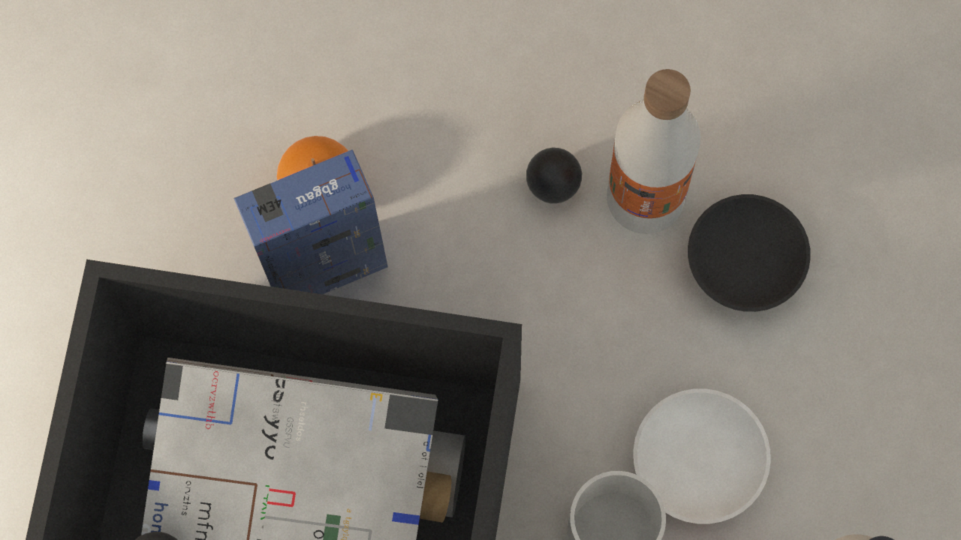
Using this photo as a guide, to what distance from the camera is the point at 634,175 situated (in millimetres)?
1465

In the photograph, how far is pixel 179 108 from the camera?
161.8 centimetres

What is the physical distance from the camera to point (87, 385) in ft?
4.65

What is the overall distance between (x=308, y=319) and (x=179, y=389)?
102mm

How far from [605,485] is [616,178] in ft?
0.73

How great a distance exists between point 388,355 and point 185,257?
196mm

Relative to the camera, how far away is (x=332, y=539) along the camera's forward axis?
4.637 ft

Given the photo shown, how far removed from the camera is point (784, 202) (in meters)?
1.59

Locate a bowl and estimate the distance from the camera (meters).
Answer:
(748, 253), 1.576 meters

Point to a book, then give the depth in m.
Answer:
(286, 457), 1.404 m

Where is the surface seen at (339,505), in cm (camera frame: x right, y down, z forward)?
(-9.6, 16.1, 141.1)

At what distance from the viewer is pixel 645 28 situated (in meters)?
1.63

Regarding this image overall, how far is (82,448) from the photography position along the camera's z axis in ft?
4.69

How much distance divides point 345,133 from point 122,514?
0.34 metres

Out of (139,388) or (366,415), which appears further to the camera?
(139,388)

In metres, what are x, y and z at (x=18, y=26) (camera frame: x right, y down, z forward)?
(-0.366, -0.193, 1.639)

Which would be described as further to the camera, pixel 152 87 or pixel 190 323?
pixel 152 87

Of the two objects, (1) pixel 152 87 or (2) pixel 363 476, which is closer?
(2) pixel 363 476

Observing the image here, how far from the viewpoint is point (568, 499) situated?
1.53 meters
